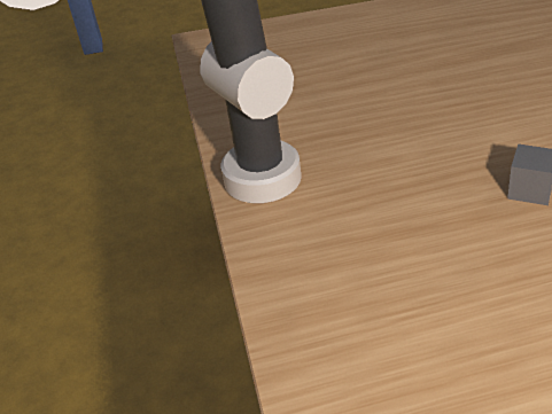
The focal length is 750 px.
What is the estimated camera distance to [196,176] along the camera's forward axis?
2.576 m

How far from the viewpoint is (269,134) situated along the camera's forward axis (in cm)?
87.1

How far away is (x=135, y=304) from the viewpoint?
2133 mm

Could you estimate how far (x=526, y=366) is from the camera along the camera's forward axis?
0.675 meters

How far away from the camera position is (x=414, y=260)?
31.50 inches

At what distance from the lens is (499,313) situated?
728mm
